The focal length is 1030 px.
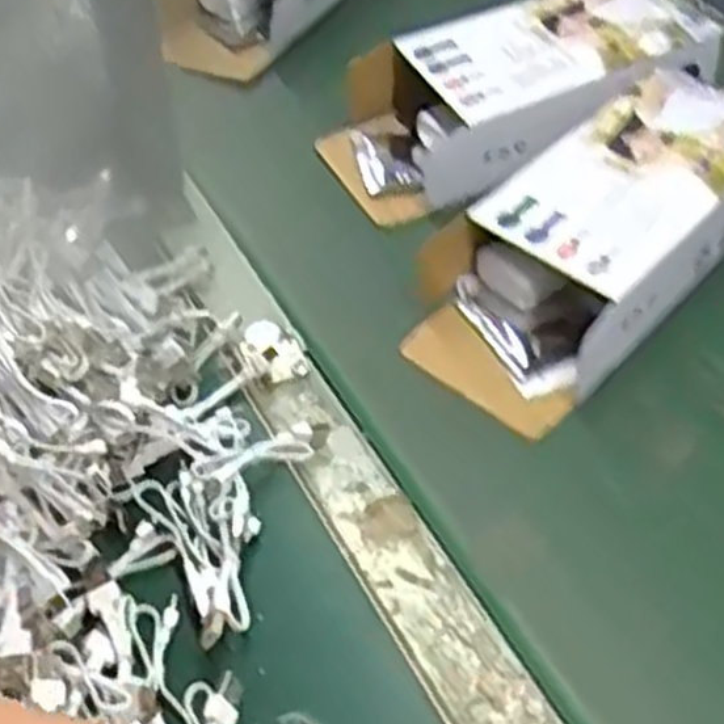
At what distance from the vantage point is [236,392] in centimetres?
53.6

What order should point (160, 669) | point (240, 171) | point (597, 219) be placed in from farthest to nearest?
point (240, 171) > point (597, 219) > point (160, 669)

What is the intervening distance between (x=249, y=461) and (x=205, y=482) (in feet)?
0.08

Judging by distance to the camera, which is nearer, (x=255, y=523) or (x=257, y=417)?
(x=255, y=523)

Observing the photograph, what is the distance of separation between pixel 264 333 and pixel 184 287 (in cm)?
5.5

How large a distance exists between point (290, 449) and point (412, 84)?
0.29m

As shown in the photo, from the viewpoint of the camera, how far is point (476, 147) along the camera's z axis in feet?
2.11

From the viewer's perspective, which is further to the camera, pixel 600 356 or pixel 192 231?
pixel 192 231

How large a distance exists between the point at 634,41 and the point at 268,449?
372mm

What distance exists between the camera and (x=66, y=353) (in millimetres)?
477

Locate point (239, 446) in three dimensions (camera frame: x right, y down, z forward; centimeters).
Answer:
(-6.0, 4.1, 50.2)

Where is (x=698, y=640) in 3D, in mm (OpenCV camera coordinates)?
(166, 137, 516)

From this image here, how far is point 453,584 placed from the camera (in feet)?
1.56

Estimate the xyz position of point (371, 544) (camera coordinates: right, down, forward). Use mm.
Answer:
(5, 87, 490)

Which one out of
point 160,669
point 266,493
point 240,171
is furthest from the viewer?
point 240,171

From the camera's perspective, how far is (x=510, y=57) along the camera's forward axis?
0.66 metres

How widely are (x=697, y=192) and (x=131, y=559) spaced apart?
1.165 feet

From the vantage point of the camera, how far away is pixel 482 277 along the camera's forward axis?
1.933 feet

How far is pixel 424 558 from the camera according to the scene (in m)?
0.48

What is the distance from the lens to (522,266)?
1.896 ft

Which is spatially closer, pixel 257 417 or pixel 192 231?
pixel 257 417

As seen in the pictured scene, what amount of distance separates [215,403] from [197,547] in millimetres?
85

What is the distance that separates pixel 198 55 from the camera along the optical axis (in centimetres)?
78.9
